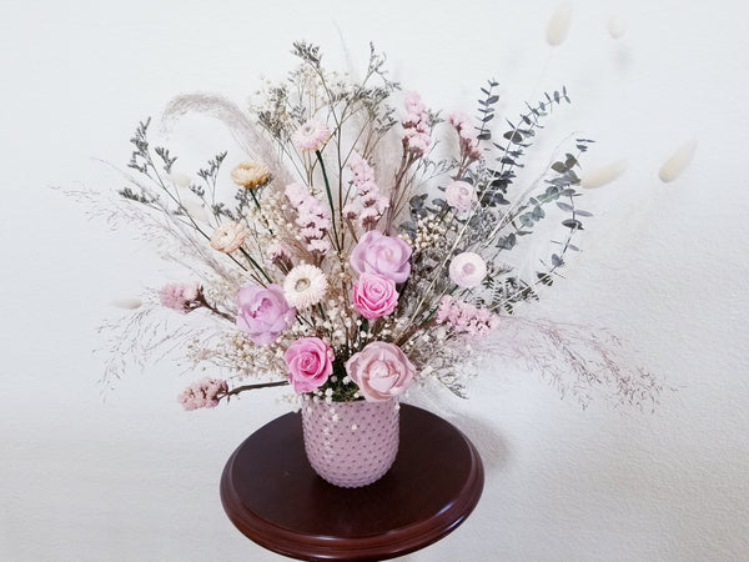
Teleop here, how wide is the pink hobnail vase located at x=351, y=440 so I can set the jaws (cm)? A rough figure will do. About 9 cm.
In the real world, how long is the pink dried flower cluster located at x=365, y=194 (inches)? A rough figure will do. Probably 3 in.
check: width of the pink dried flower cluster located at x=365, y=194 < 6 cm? yes
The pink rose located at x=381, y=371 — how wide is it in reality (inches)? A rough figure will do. Somewhere near 2 in.
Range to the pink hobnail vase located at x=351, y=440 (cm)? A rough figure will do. It's about 81 cm away.
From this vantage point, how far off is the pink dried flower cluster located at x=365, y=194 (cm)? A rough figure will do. 78 cm.
